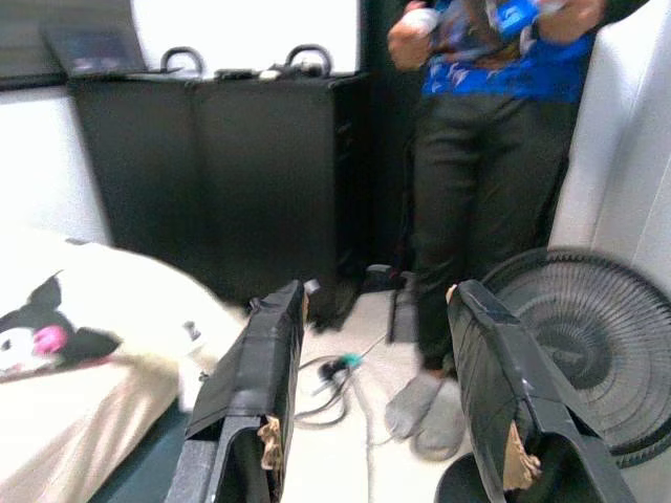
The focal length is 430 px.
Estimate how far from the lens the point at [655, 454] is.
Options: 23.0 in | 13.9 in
23.0 in
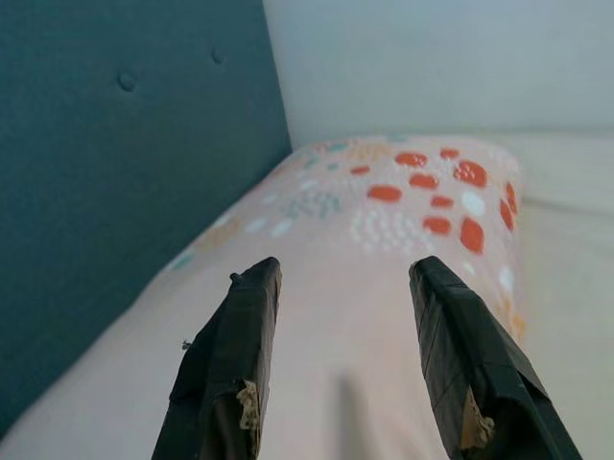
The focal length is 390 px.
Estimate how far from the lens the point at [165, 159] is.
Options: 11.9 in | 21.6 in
21.6 in
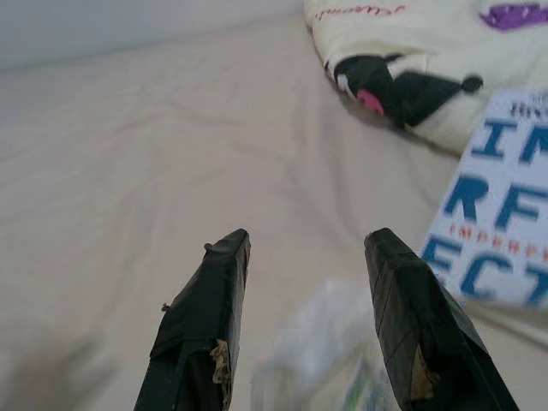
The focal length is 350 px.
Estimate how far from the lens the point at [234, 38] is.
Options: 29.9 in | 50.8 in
29.9 in
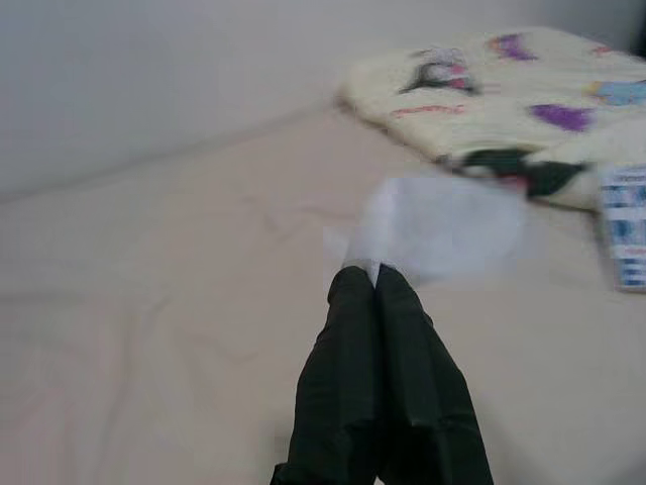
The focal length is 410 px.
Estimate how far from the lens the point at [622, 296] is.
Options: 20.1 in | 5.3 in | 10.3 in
20.1 in
